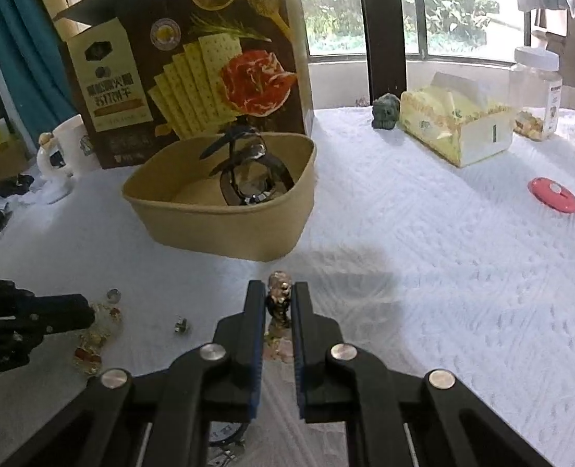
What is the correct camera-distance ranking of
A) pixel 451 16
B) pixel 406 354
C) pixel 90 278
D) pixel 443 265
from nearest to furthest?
pixel 406 354, pixel 443 265, pixel 90 278, pixel 451 16

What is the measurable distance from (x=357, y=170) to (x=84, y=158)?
41.5 centimetres

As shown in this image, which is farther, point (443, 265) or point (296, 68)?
point (296, 68)

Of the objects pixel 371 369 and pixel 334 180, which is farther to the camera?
pixel 334 180

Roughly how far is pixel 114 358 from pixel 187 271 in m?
0.093

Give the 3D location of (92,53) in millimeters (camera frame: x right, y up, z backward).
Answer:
(-256, 231, -310)

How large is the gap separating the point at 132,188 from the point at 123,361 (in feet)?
0.517

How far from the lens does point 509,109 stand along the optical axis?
269mm

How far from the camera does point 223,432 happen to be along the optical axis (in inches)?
5.58

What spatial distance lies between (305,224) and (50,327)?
0.214 m

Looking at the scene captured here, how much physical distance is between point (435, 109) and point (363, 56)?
1.757 meters

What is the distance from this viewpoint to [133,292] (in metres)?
0.236

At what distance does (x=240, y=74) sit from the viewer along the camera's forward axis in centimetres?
32.4

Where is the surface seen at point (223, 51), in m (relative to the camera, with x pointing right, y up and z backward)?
(-0.070, 0.200, -0.306)

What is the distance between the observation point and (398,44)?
0.472m

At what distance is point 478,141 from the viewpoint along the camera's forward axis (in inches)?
10.98

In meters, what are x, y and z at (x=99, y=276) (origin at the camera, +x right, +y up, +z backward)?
(-0.170, -0.043, -0.254)

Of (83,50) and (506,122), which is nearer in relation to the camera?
(506,122)

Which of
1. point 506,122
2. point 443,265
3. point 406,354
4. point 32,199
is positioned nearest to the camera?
point 406,354

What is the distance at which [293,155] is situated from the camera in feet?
0.956

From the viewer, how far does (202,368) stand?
0.244ft

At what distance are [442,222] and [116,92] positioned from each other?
40.9 cm

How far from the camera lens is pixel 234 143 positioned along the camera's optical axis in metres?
0.256
